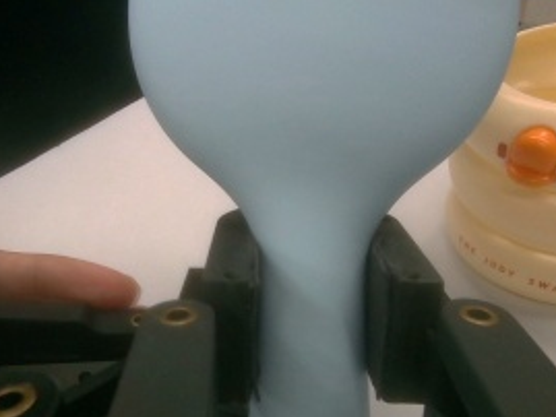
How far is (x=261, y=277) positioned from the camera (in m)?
0.087

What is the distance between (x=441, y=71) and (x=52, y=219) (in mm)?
326

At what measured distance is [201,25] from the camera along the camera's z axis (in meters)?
0.073

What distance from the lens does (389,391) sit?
0.259 ft

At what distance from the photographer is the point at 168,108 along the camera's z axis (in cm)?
8.2

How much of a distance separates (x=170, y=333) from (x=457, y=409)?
0.043 meters

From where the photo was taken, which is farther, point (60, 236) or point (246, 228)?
point (60, 236)

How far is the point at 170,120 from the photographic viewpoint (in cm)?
8.4

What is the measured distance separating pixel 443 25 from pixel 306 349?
61 mm

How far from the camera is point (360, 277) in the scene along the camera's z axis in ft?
0.284

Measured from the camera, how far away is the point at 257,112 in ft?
0.254

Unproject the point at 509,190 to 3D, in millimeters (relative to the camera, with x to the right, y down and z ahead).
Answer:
(95, -7, 187)

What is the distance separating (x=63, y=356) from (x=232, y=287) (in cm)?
7.4

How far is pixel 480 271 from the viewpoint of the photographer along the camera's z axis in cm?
22.0

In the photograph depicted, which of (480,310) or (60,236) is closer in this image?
(480,310)

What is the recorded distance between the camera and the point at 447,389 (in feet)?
0.228

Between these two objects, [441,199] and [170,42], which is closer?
[170,42]

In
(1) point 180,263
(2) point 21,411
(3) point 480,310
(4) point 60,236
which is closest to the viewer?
(2) point 21,411

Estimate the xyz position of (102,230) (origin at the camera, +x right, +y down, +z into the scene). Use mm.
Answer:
(-125, 15, 314)

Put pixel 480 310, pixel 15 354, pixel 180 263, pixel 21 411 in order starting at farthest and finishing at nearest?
pixel 180 263, pixel 15 354, pixel 480 310, pixel 21 411

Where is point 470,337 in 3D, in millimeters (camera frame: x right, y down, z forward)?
(28, 19, 65)

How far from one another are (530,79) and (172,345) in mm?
230

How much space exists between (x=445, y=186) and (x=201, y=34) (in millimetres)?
246
